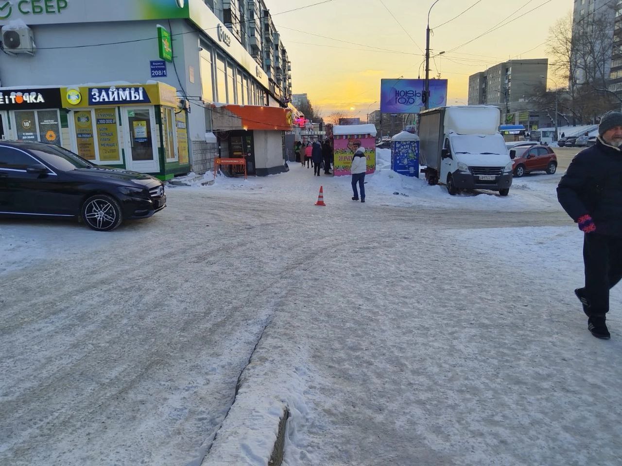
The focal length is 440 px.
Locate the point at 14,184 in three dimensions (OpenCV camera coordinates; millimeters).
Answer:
(-5417, -884, 8109)

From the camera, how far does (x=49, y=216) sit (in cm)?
828

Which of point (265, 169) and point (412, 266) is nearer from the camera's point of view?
point (412, 266)

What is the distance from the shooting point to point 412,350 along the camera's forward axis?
3.88 m

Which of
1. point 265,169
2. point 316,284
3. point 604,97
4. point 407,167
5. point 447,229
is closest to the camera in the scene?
point 316,284

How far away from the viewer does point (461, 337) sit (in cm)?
412

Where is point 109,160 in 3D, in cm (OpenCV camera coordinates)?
(-783, -282, 1720)

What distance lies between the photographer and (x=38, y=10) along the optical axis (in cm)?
2273

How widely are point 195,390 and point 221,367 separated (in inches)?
14.8

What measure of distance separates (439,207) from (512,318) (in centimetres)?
949

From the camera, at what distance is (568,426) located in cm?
286

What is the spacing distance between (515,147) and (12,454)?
25.5 metres

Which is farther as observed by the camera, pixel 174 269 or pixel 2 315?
pixel 174 269

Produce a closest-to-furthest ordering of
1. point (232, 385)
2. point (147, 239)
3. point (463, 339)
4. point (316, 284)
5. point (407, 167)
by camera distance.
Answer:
1. point (232, 385)
2. point (463, 339)
3. point (316, 284)
4. point (147, 239)
5. point (407, 167)

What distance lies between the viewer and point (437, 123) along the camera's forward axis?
18016mm

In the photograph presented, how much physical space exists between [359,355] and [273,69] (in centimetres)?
7876

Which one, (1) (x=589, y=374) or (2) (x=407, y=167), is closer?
(1) (x=589, y=374)

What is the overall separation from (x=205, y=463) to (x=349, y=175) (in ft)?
72.1

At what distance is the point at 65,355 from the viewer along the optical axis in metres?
3.80

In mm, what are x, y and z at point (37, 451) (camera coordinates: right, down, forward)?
(-1609, 1286, 2605)

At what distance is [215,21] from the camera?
26.6 meters

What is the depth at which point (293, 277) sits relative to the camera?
6.04 meters

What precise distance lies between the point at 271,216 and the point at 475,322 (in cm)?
733
